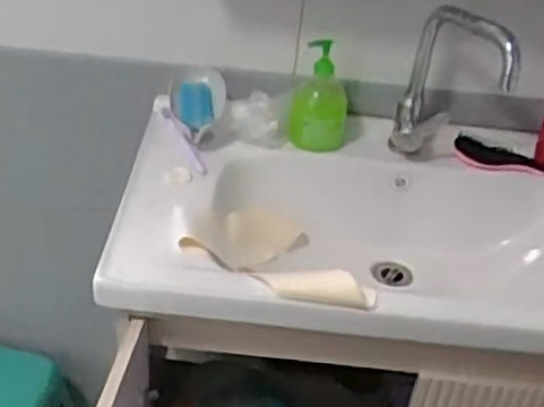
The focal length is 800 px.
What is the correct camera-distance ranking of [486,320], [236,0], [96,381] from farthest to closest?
[96,381] → [236,0] → [486,320]

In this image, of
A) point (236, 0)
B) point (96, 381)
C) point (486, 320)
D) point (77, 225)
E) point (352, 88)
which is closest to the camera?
point (486, 320)

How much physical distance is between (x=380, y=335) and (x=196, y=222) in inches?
11.25

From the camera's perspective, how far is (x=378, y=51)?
3.722 feet

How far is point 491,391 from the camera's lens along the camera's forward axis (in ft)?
3.108

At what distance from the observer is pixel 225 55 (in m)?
1.174

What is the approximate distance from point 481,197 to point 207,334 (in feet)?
1.485

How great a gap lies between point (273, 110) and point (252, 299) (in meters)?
0.337

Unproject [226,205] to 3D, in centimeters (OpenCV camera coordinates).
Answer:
(-6.4, 0.3, 111.9)

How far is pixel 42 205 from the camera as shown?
128.4cm

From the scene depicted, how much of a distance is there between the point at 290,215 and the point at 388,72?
254 mm

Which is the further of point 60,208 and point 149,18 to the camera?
point 60,208

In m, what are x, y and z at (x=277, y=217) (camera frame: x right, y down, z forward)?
(0.008, 0.020, 1.130)

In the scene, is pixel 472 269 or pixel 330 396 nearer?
pixel 472 269

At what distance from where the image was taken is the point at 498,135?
46.59 inches

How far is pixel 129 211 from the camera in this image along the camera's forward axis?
976 mm

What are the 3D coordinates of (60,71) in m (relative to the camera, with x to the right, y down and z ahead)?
(-0.314, -0.195, 1.180)

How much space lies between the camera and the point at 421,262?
114.9 cm

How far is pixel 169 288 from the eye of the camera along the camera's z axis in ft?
2.930

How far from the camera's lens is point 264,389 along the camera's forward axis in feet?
4.237

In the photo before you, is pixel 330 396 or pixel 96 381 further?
pixel 96 381

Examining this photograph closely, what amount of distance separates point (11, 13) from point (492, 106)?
73.2 cm

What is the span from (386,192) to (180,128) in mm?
308
